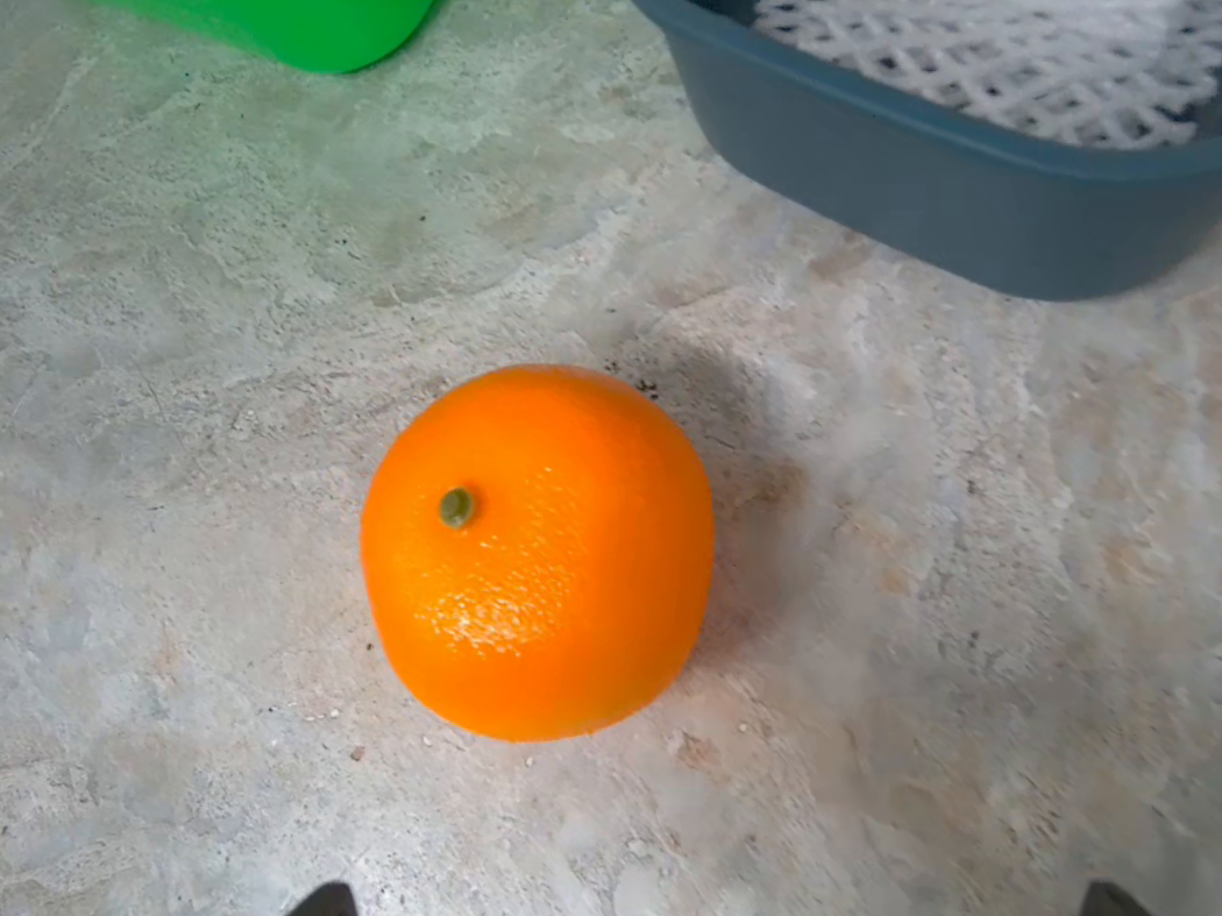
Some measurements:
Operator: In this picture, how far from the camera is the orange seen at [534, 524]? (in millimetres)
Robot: ~148mm
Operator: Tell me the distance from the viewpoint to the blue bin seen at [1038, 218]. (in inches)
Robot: ~6.1in
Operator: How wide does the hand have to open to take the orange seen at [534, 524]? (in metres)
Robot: ~0.070m
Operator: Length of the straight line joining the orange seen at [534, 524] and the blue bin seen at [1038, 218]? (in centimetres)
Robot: ~11.3cm
